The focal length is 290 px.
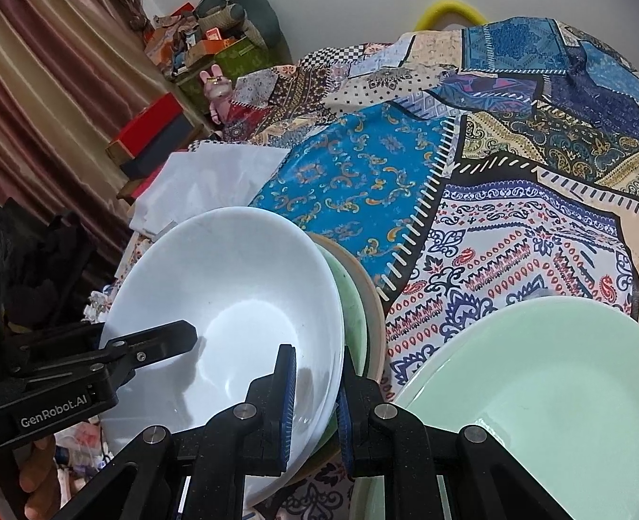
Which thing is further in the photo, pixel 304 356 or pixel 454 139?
pixel 454 139

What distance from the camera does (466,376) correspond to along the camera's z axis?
0.390 feet

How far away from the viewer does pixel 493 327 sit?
0.123m

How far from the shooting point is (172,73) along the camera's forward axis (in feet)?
4.036

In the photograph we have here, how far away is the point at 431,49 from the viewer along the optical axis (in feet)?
1.776

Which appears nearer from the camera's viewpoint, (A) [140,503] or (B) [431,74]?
(A) [140,503]

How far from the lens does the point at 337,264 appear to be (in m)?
0.152

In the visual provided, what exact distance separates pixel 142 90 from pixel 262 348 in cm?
173.7

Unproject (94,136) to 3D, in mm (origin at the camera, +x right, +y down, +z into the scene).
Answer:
(-1142, -674, 1090)

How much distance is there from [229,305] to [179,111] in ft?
3.281

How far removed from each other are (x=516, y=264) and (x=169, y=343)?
0.690 feet

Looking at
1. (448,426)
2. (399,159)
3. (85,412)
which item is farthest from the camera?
(399,159)

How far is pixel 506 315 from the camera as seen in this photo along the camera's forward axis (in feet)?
0.405

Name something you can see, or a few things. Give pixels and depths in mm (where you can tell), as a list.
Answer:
- pink rabbit toy (218, 88): 807 mm
- pale green plate (556, 397)
- green bowl (351, 302): 139 mm
- patchwork cloth (484, 254): 171 mm

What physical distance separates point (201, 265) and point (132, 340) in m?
0.061

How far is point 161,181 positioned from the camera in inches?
26.62

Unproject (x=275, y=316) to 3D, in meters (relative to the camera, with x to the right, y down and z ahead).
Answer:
(-0.024, 0.030, 0.156)

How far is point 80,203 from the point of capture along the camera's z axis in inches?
44.68
